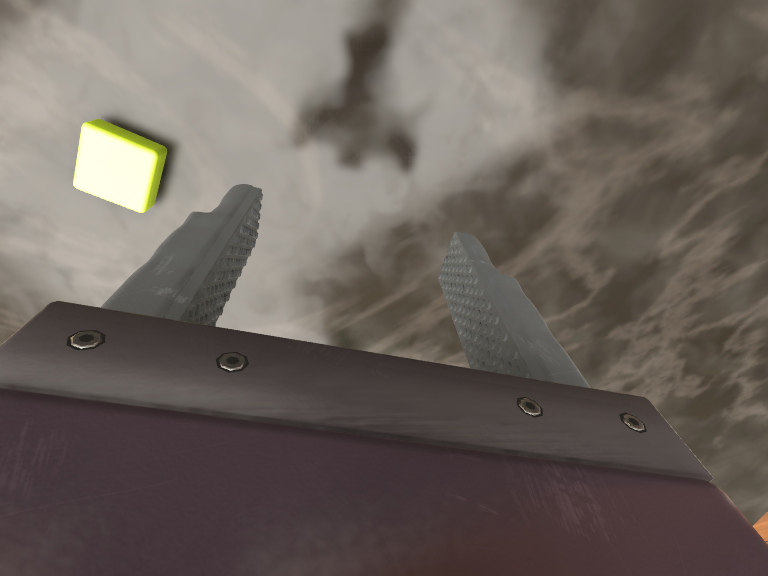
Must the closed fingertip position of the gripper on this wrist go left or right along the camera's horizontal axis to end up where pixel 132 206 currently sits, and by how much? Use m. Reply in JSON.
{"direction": "left", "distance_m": 0.136}

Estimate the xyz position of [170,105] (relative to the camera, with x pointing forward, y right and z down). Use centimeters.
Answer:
(24.6, -12.1, -10.4)

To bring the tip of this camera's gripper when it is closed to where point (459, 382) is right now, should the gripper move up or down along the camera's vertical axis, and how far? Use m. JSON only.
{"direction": "down", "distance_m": 0.039}

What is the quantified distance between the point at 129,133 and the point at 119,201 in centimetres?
3.9

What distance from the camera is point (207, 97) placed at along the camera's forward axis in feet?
0.804

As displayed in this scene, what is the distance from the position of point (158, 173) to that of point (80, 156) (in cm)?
3.9

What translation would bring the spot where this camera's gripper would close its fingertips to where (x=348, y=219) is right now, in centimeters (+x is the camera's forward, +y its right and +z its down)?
(10.1, -1.1, -2.3)

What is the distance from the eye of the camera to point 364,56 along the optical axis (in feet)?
0.787

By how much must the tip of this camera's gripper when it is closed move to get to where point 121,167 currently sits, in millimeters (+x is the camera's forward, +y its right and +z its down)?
(59, -136, -46)

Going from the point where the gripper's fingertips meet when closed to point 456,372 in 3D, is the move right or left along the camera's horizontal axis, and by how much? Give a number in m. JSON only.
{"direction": "right", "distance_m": 0.025}

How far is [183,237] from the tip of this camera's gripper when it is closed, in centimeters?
7.8

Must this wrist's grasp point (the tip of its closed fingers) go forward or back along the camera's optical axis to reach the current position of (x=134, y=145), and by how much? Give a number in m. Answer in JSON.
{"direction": "forward", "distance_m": 0.055}

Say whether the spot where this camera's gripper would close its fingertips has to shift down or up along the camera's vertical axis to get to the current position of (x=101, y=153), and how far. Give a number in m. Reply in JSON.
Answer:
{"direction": "up", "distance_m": 0.052}

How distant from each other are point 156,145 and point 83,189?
0.159ft

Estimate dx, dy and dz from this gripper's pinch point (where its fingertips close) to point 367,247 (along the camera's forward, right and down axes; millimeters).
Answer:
(111, 1, -6)

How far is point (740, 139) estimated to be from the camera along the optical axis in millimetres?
275

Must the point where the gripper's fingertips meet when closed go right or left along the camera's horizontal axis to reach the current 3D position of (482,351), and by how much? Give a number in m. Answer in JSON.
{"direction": "right", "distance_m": 0.042}

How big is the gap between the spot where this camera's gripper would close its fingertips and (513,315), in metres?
0.081

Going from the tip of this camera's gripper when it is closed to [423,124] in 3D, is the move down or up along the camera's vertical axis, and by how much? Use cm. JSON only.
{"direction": "up", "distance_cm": 7.6}

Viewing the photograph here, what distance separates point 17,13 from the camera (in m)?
0.221
